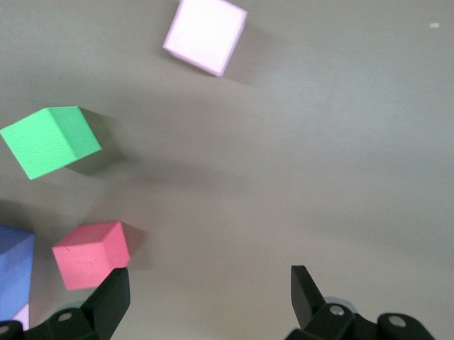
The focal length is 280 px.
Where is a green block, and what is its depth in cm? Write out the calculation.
Location: (54, 137)
Endpoints: (36, 112), (63, 166)
Span in pixels = √((63 - 36)² + (166 - 112)²) = 60 px
True span ≈ 6.1 cm
Depth = focal length · true span / span in pixels = 280 · 6.1 / 60 = 28.5 cm
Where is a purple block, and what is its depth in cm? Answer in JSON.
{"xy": [16, 241], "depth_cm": 35.8}
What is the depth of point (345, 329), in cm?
9.4
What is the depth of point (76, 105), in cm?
34.0
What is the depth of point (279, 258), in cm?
39.5
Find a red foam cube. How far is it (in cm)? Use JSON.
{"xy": [93, 249], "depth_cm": 32.6}
